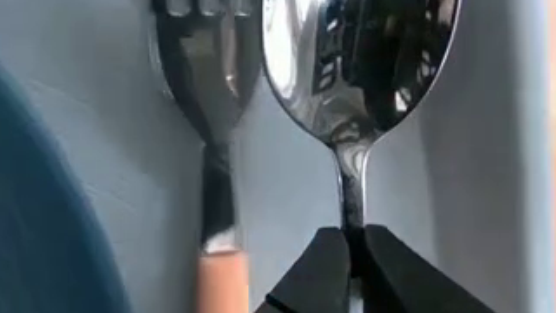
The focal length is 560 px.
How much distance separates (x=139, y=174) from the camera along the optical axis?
0.12 metres

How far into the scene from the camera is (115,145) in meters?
0.12

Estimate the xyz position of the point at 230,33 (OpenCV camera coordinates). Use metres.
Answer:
(-0.010, -0.026, 0.120)

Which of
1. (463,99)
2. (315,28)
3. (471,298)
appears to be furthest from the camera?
(463,99)

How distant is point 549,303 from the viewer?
155 millimetres

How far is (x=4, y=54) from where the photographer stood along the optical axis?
0.11 m

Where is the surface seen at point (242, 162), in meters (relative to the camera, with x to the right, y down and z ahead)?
(-0.008, 0.001, 0.129)

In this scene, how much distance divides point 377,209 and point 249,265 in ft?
0.12

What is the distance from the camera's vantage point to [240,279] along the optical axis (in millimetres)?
129

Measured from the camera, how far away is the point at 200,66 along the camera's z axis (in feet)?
0.40

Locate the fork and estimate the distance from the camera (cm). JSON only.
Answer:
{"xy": [198, 14], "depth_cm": 11.8}

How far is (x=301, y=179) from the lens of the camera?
0.14 m

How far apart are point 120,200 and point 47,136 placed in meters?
0.02

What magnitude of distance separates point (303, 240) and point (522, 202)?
2.18 inches

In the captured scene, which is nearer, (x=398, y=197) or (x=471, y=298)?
(x=471, y=298)

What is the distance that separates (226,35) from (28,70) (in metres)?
0.04

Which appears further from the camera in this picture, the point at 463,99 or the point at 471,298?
the point at 463,99

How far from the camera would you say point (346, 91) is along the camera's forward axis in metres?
0.10
